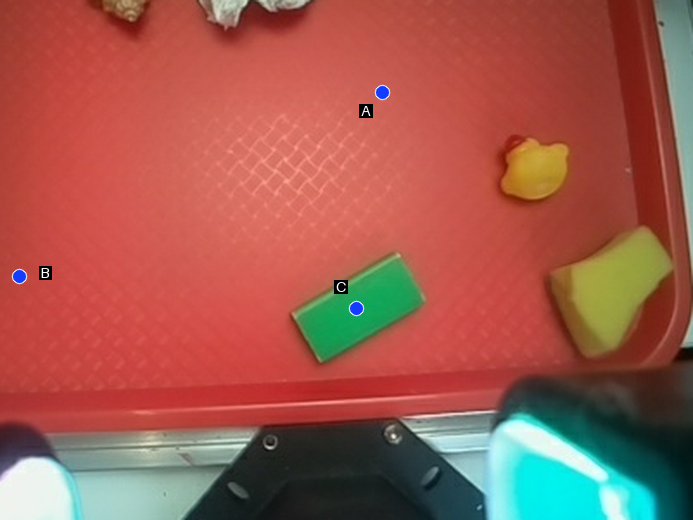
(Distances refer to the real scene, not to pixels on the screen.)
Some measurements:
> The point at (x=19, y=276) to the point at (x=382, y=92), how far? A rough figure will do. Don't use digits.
Two hundred twelve millimetres
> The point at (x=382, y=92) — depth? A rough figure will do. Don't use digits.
Three hundred five millimetres
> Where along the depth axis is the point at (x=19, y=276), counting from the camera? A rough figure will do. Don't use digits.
Two hundred seventy-five millimetres
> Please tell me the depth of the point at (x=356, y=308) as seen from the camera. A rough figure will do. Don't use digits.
Two hundred eighty-five millimetres
